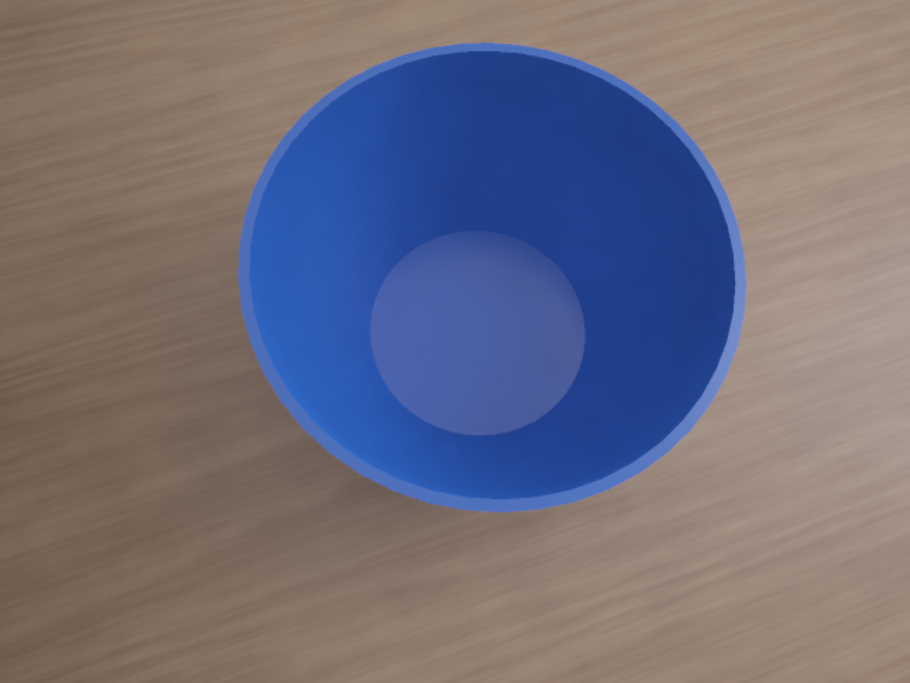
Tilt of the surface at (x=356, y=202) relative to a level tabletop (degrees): 63
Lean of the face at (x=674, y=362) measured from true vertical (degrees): 18
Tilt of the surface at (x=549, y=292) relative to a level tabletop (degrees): 0
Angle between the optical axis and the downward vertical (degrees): 17
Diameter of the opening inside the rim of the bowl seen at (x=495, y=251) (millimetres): 218
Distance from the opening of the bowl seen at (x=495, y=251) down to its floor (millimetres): 109
